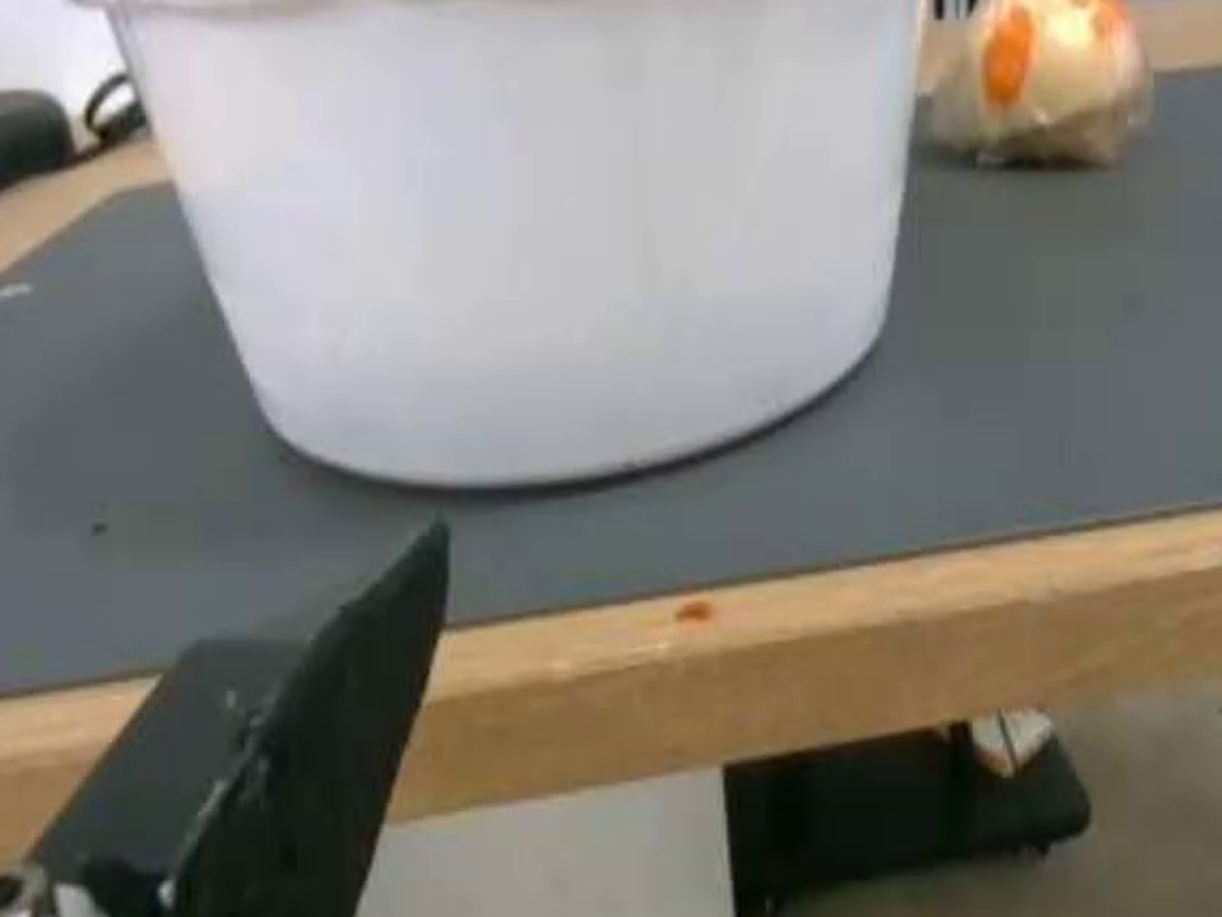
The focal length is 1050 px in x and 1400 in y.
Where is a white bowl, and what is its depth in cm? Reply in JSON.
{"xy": [541, 175], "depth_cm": 22.4}
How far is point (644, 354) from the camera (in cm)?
24.9
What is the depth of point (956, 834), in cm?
125.1
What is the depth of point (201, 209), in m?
0.252
